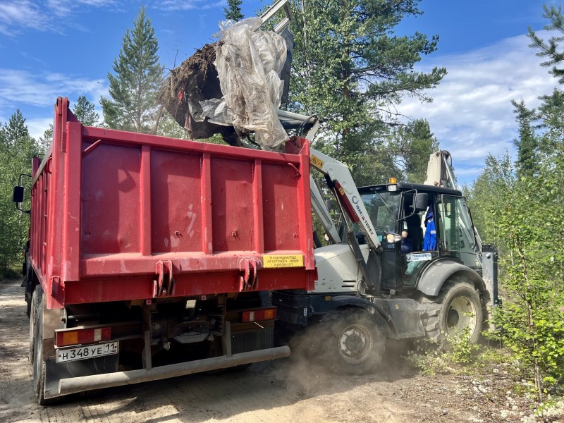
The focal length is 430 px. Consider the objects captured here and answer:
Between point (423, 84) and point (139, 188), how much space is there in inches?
547

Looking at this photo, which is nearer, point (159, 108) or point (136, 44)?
point (159, 108)

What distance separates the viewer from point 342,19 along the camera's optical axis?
14.1 metres

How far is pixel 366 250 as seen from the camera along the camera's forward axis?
6188mm

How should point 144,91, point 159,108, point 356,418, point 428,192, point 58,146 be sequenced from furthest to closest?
point 144,91, point 428,192, point 159,108, point 356,418, point 58,146

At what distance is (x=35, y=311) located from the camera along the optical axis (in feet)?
15.6

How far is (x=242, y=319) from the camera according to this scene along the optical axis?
4.77 m

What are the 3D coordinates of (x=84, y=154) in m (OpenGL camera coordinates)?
(-1.58, 0.45, -3.46)

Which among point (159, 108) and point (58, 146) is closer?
point (58, 146)

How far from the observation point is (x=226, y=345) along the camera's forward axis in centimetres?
449

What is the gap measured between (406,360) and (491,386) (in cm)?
130

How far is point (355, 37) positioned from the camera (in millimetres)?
13938

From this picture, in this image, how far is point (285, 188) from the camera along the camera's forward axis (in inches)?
177

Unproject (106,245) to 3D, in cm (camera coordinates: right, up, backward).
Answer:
(-144, -28, -352)

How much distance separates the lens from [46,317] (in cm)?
378

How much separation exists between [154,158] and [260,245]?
1.28 metres

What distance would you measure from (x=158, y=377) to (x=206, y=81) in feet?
10.8

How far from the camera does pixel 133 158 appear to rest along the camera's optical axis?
12.1 ft

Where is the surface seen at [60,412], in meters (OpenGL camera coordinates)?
(-2.17, -1.97, -4.23)

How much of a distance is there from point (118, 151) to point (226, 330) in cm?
213

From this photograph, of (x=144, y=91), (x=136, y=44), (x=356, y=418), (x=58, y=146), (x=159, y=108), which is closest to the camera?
(x=58, y=146)

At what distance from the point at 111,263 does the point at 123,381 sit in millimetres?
1144
